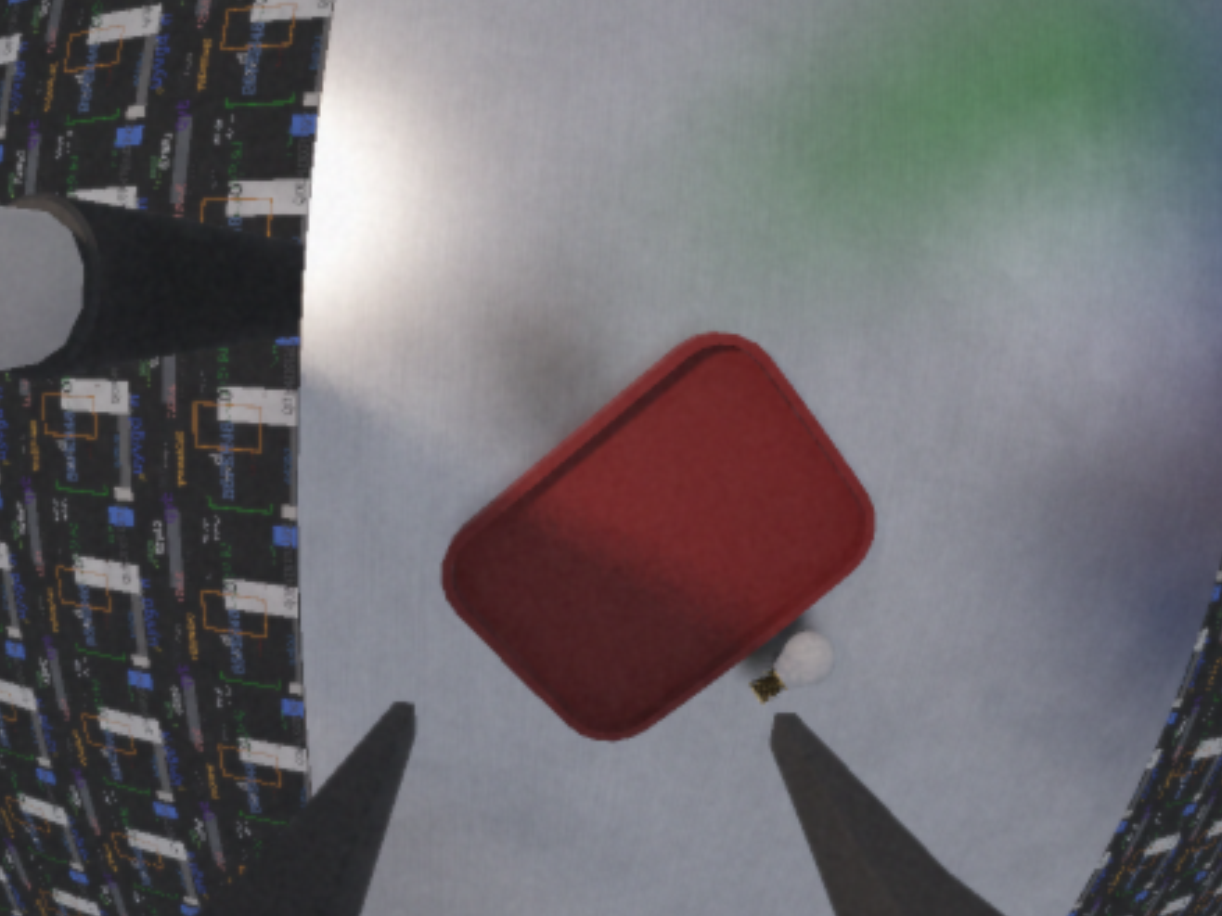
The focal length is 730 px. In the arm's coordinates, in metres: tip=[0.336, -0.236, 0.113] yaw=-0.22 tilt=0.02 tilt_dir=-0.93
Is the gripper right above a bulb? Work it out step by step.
Bulb: pixel (797, 666)
Spot straight below the gripper: (572, 497)
Error right in the picture ≈ 0.106 m
Error up in the picture ≈ -0.071 m
Picture right, in the arm's axes = (cos(yaw), sin(yaw)) = (cos(-0.22), sin(-0.22)) = (0.976, -0.218)
Picture up, in the arm's axes = (-sin(yaw), cos(yaw)) = (0.218, 0.976)
Move = error right * picture right + error up * picture up = 0.106 * (0.976, -0.218) + (-0.071) * (0.218, 0.976) = (0.088, -0.092) m
New position = tip + move = (0.336, -0.236) + (0.088, -0.092) = (0.424, -0.328) m
Distance to move = sqrt(0.088^2 + (-0.092)^2) = 0.127 m
Lined up (within 0.02 m)? 0.127 >= 0.02, so no
